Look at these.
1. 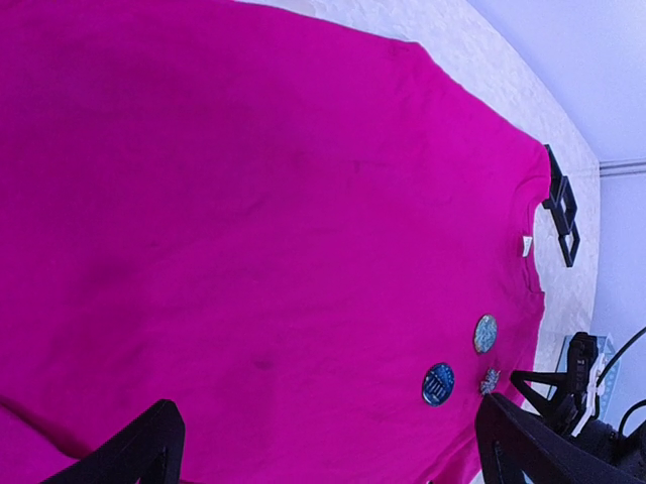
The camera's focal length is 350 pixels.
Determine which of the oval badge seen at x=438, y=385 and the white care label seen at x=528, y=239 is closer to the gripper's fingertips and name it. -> oval badge
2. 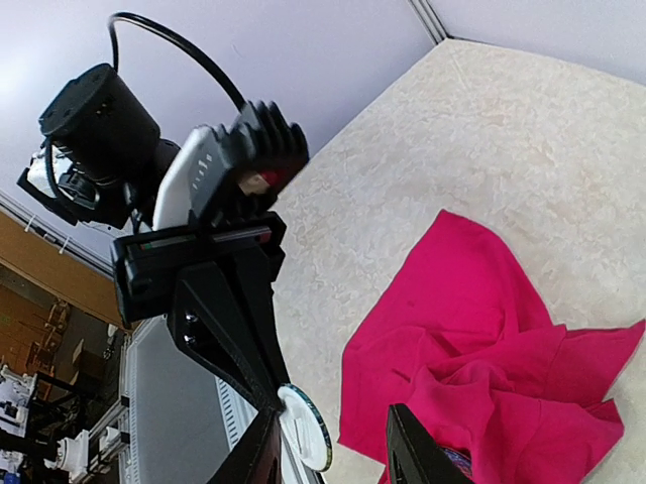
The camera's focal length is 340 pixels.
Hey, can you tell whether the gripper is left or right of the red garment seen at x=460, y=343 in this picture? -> left
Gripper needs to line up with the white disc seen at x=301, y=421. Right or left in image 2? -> left
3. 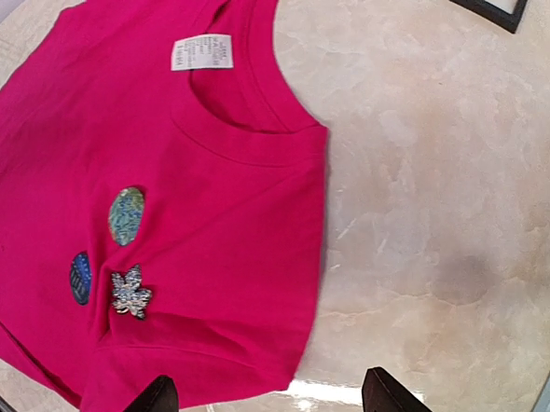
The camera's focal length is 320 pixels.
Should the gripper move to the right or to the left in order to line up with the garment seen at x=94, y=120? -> left
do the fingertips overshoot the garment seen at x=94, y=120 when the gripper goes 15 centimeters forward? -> no
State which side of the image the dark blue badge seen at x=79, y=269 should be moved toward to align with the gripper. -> right
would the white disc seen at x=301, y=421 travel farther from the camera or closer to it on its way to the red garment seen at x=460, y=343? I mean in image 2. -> farther
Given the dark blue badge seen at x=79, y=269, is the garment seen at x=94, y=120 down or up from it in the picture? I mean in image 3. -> up
